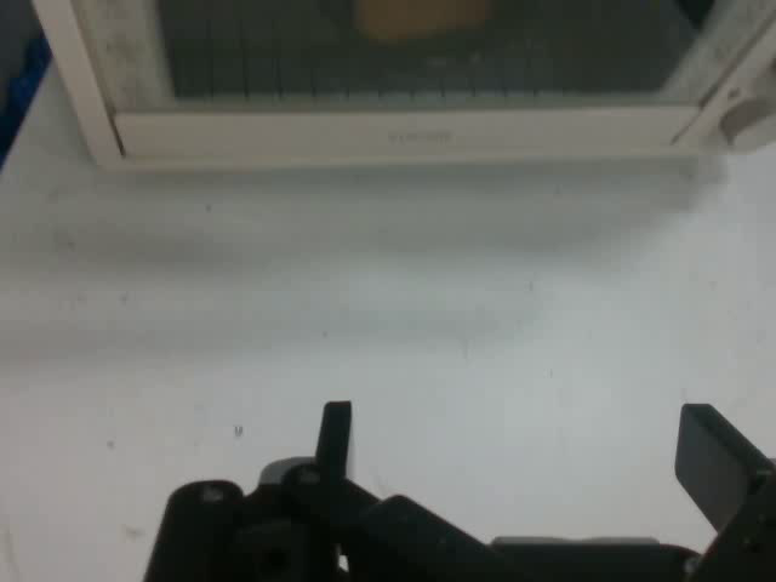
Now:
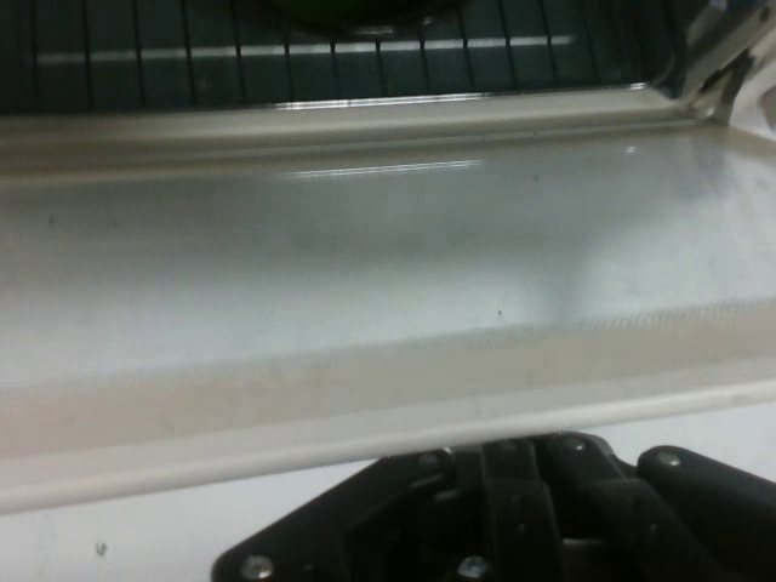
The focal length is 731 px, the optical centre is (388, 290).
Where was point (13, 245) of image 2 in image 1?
[190, 213]
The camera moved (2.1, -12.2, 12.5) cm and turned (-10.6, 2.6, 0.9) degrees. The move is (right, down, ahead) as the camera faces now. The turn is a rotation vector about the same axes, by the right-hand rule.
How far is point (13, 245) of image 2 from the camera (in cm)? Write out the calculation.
Same point in image 1: (190, 213)
Lens distortion: small
With the camera's turn undone = (190, 213) rotated by (10.6, -2.6, -0.9) degrees = (143, 73)
Disparity in y = 73 - 245 = -172 px
Pixels from centre = 73 - 290 = -217 px
Depth = (focal length · move down - pixels from centre · move ahead) / disparity = (731 · (-12.2) - (-217) · 12.5) / (-172) = (-8918.2 - (-2712.5)) / (-172) = -6205.7 / (-172) = 36.1 cm
